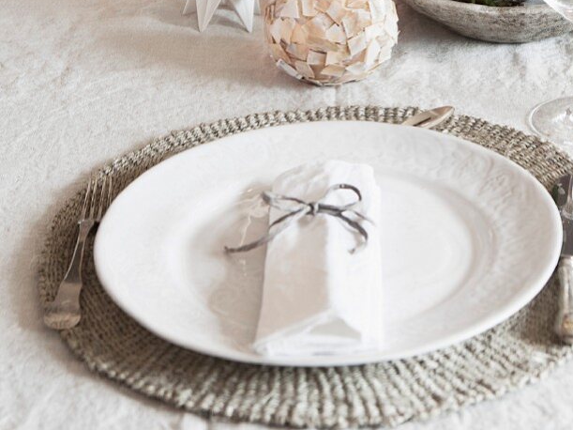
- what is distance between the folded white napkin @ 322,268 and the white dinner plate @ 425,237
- About 109mm.
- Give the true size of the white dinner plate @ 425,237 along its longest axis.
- About 298mm.
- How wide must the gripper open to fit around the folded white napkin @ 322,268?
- About 68mm.
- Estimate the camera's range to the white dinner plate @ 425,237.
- About 1113mm.
